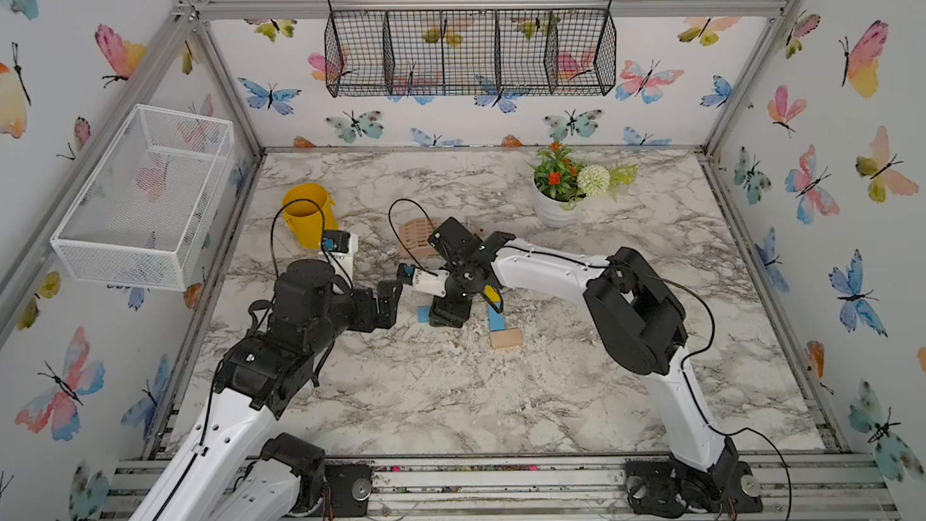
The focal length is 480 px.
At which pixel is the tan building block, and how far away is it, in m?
(504, 337), 0.908 m
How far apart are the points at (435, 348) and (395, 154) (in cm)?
53.5
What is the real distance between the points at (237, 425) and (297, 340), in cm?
10.5
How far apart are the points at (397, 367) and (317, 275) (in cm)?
38.9
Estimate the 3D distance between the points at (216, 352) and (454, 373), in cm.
44.9
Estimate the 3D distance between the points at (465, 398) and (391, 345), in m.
0.17
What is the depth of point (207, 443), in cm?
46.6
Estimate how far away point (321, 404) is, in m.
0.84
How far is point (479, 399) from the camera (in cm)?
84.9
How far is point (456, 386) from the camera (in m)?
0.86
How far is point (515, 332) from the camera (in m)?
0.92
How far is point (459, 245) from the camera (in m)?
0.78
